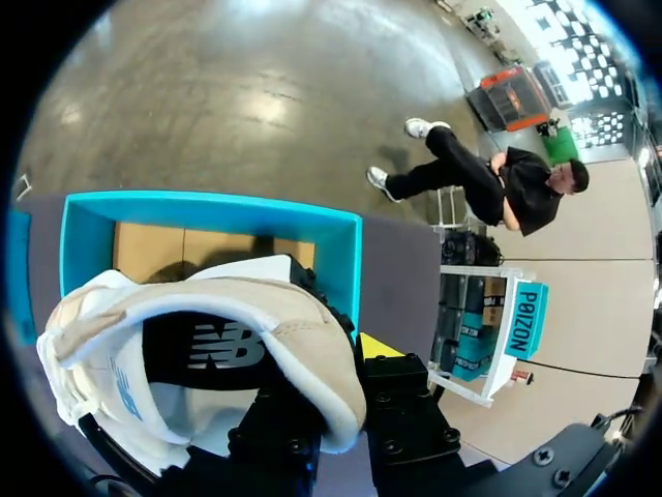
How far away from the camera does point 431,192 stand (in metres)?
1.600

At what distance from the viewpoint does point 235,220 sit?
22.2 cm

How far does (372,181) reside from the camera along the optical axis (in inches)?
52.35

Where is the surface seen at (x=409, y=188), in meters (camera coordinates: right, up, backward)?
(0.378, 0.392, -1.223)

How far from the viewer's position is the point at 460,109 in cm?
203.6

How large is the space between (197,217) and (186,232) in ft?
0.277

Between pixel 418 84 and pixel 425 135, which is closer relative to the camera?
pixel 425 135

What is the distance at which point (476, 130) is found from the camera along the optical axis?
2.155 meters

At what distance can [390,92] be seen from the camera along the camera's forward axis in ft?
4.878

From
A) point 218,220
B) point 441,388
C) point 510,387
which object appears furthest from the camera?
point 441,388

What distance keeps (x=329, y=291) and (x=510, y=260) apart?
74.89 inches

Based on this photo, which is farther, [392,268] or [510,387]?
[510,387]

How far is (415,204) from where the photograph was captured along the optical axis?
59.49 inches

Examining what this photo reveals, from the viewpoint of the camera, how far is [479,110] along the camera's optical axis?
7.012ft

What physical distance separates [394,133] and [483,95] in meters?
1.946

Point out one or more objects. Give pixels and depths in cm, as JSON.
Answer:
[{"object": "open shoebox", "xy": [208, 212], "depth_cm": 19.0}]

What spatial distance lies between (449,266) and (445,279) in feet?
0.299

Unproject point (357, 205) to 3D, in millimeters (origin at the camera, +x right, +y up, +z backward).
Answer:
(70, 296, -1293)
